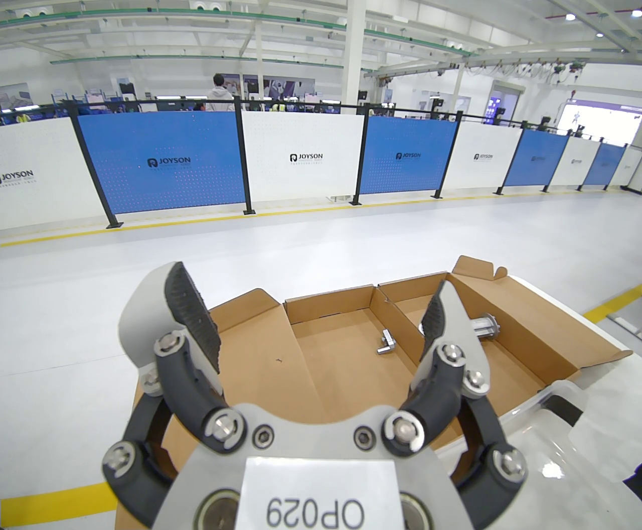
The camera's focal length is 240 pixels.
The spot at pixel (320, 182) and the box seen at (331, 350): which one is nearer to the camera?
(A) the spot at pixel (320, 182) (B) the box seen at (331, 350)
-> (B) the box seen at (331, 350)
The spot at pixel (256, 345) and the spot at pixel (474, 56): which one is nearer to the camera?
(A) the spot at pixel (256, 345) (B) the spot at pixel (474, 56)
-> (A) the spot at pixel (256, 345)
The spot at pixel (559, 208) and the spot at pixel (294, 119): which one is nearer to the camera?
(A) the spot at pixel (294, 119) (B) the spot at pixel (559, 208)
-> (A) the spot at pixel (294, 119)
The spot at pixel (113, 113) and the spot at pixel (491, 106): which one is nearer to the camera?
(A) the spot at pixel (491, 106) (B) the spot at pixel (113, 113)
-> (B) the spot at pixel (113, 113)
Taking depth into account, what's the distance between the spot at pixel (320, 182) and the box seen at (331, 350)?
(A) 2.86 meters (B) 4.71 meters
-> (A) 2.86 meters
